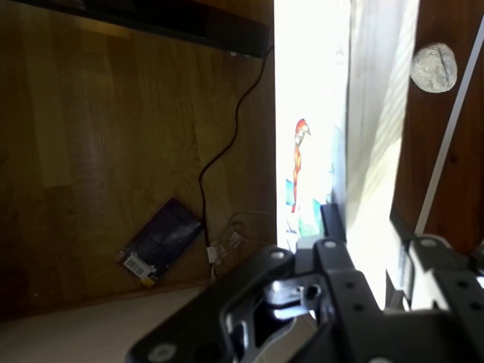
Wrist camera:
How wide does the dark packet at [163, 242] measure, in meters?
0.110 meters

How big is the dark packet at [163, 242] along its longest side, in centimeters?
19.4 centimeters

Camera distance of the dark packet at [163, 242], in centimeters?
88.4 centimeters

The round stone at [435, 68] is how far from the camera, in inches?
17.7 inches

